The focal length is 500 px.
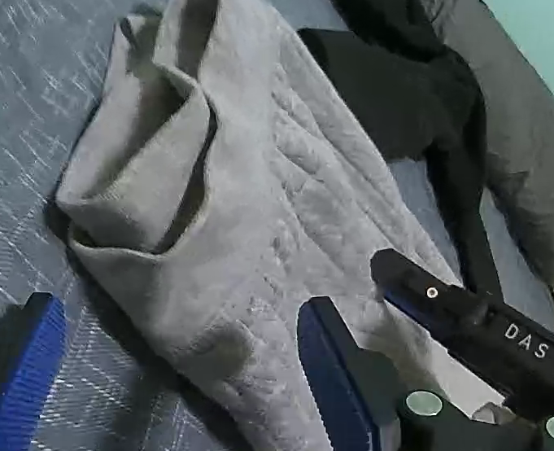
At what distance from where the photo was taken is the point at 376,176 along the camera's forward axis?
12.19 inches

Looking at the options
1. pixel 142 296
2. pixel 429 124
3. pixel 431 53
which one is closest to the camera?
pixel 142 296

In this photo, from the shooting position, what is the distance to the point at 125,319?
0.15 metres

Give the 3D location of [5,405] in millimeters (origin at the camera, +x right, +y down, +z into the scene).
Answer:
(-45, 33, 74)

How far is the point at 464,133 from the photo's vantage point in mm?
619

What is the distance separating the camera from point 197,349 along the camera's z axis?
14.4 cm

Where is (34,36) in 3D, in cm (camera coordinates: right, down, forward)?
(-8.6, -6.8, 15.7)

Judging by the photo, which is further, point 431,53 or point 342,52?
point 431,53

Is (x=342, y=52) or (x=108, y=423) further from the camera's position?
(x=342, y=52)

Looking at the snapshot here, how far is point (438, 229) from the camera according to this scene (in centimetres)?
58.0

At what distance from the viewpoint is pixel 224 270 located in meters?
0.14

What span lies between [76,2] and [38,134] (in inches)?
2.96

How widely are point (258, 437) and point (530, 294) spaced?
1117mm

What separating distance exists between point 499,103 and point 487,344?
2.829 feet

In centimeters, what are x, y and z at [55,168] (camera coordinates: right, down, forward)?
(-7.0, -1.7, 14.7)

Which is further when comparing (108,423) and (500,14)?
(500,14)

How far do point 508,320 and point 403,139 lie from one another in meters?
0.31

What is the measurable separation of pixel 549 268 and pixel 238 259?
4.180 feet

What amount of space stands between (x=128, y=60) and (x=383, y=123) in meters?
0.29

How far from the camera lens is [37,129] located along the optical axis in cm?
14.6

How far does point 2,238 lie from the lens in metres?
0.12

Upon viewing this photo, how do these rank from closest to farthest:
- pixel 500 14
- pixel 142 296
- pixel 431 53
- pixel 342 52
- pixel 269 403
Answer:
1. pixel 142 296
2. pixel 269 403
3. pixel 342 52
4. pixel 431 53
5. pixel 500 14

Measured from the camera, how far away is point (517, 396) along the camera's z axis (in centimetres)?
19.0
